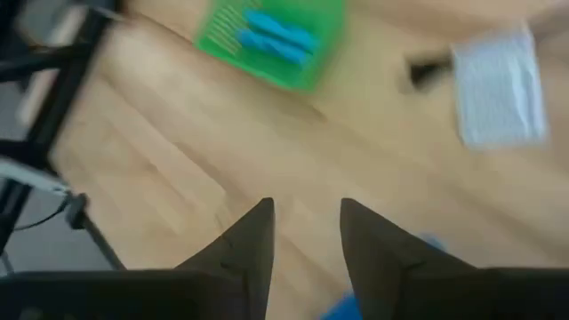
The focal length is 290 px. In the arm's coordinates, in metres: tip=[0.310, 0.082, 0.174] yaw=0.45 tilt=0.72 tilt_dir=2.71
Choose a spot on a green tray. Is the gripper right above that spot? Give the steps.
Green tray: at (313, 14)
Going straight down, the gripper lands at: (388, 212)
Gap right in the image ≈ -0.067 m
Gap up in the image ≈ 0.224 m
Image right, in the arm's axes = (cos(yaw), sin(yaw)) = (cos(0.45), sin(0.45)) = (0.900, 0.435)
Image up, in the arm's axes = (-sin(yaw), cos(yaw)) = (-0.435, 0.900)
Move = gap right * image right + gap up * image up = -0.067 * (0.900, 0.435) + 0.224 * (-0.435, 0.900) = (-0.158, 0.172) m
Goal = tip + move = (0.310, 0.082) + (-0.158, 0.172) = (0.152, 0.254) m
Length of the move = sqrt((-0.158)^2 + 0.172^2) = 0.234 m
Lined up (within 0.02 m)? 0.234 >= 0.02, so no
